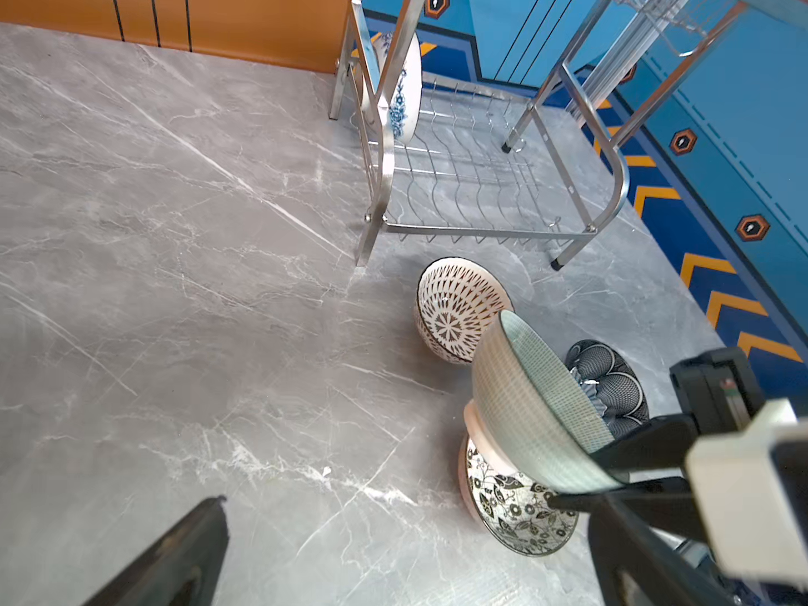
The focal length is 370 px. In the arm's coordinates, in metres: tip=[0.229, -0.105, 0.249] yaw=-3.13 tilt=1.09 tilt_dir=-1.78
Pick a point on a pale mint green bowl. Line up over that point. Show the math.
Pale mint green bowl: pixel (531, 402)
Going straight down, the gripper lands at: (290, 547)
Gap right in the picture ≈ 0.090 m
Gap up in the picture ≈ 0.056 m
Picture right, in the arm's axes = (cos(yaw), sin(yaw)) = (cos(-3.13), sin(-3.13)) = (-1.000, -0.012)
Picture up, in the arm's axes = (-sin(yaw), cos(yaw)) = (0.012, -1.000)
Move = gap right · picture right + gap up · picture up = 0.090 · (-1.000, -0.012) + 0.056 · (0.012, -1.000) = (-0.089, -0.057) m
Goal = tip + move = (0.229, -0.105) + (-0.089, -0.057) = (0.140, -0.162) m
Distance to move = √((-0.089)² + (-0.057)²) = 0.106 m
Already lined up (within 0.02 m)? 0.106 ≥ 0.02, so no
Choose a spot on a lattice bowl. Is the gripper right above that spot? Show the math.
Lattice bowl: pixel (461, 298)
Going straight down, the gripper lands at: (290, 547)
Gap right in the picture ≈ 0.150 m
Gap up in the picture ≈ 0.229 m
Picture right, in the arm's axes = (cos(yaw), sin(yaw)) = (cos(-3.13), sin(-3.13)) = (-1.000, -0.012)
Picture up, in the arm's axes = (-sin(yaw), cos(yaw)) = (0.012, -1.000)
Move = gap right · picture right + gap up · picture up = 0.150 · (-1.000, -0.012) + 0.229 · (0.012, -1.000) = (-0.147, -0.231) m
Goal = tip + move = (0.229, -0.105) + (-0.147, -0.231) = (0.082, -0.336) m
Distance to move = √((-0.147)² + (-0.231)²) = 0.274 m
Lined up (within 0.02 m)? 0.274 ≥ 0.02, so no
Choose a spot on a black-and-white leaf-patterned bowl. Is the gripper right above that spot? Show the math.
Black-and-white leaf-patterned bowl: pixel (531, 529)
Going straight down, the gripper lands at: (290, 547)
Gap right in the picture ≈ 0.197 m
Gap up in the picture ≈ 0.013 m
Picture right, in the arm's axes = (cos(yaw), sin(yaw)) = (cos(-3.13), sin(-3.13)) = (-1.000, -0.012)
Picture up, in the arm's axes = (-sin(yaw), cos(yaw)) = (0.012, -1.000)
Move = gap right · picture right + gap up · picture up = 0.197 · (-1.000, -0.012) + 0.013 · (0.012, -1.000) = (-0.197, -0.015) m
Goal = tip + move = (0.229, -0.105) + (-0.197, -0.015) = (0.032, -0.120) m
Distance to move = √((-0.197)² + (-0.015)²) = 0.198 m
Lined up (within 0.02 m)? 0.198 ≥ 0.02, so no
